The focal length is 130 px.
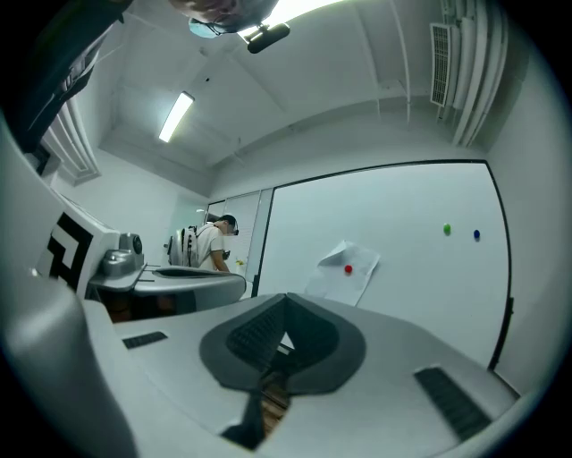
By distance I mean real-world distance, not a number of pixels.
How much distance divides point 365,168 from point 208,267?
4.829ft

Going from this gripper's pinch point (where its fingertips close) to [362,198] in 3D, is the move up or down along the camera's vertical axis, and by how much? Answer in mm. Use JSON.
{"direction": "up", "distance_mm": 174}

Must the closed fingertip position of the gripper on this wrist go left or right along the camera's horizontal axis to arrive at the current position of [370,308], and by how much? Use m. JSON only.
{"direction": "right", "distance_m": 0.303}

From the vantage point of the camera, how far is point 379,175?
1.598 feet

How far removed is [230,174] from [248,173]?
2.487 feet

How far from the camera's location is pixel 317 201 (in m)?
0.634

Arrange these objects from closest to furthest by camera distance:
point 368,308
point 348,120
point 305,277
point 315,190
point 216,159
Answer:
point 368,308 < point 305,277 < point 315,190 < point 348,120 < point 216,159

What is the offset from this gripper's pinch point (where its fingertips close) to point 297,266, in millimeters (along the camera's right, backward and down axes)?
(57, -499, 126)

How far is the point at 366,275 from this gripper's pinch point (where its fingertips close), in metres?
0.457

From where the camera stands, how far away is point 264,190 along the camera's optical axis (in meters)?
2.184

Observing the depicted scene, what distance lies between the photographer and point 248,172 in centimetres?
257.8

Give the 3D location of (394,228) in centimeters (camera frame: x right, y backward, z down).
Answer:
(39.3, -41.5, 0.5)

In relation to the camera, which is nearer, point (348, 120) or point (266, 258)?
point (266, 258)

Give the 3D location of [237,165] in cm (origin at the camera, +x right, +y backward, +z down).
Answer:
(-115.4, -291.5, -146.3)

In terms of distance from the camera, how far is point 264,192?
2.176 m

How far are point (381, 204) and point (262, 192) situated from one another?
196.8cm

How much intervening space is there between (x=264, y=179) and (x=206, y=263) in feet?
5.394

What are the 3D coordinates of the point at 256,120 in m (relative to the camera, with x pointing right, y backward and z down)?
(-0.483, -1.803, -1.708)

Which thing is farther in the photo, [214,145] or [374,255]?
[214,145]

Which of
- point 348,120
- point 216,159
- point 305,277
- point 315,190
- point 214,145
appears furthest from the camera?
point 216,159

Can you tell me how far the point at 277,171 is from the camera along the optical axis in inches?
83.65

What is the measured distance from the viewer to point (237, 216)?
2.450 meters

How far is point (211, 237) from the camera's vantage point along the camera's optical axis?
120.3 centimetres

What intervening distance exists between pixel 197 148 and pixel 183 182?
0.851 m

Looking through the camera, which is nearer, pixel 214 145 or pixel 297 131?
pixel 297 131

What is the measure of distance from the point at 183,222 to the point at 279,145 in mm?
2740

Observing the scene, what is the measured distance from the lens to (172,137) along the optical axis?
205.2 cm
